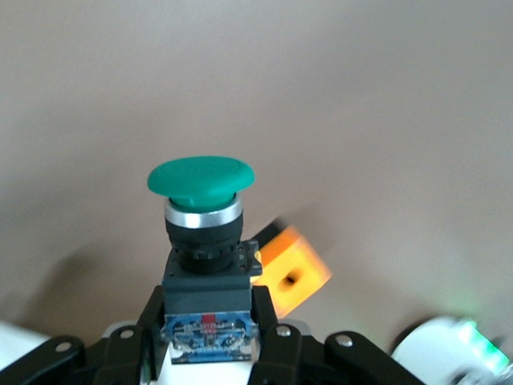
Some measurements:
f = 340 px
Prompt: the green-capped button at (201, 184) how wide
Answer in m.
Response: About 0.039 meters

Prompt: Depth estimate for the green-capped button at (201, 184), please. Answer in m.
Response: About 0.122 meters

